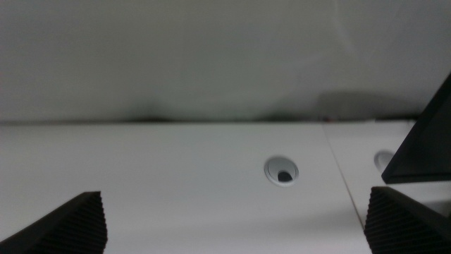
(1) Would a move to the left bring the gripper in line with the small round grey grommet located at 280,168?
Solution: Nope.
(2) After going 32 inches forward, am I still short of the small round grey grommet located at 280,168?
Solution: Nope.
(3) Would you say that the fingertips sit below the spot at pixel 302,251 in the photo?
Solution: Nope.
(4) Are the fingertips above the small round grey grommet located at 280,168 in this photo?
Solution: Nope.
